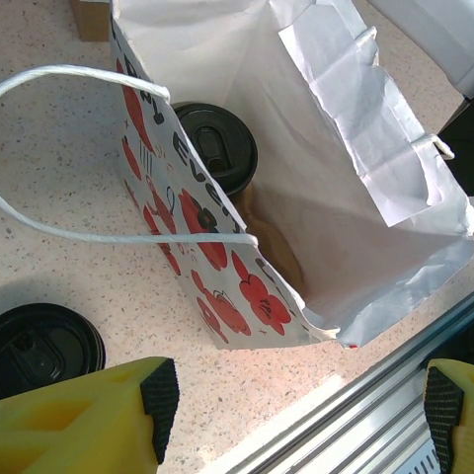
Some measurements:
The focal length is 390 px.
[request] How distant is the black lid at (224, 142) from the gripper fingertips (meters)? No need to be exact.
[reply] 0.26 metres
[request] to reach the bag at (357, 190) do the jaws go right?
[reply] Yes
[request] In the direction the fingers point, how far is the bag ahead of the jaws (meters)? No need to be exact.
[reply] 0.20 metres
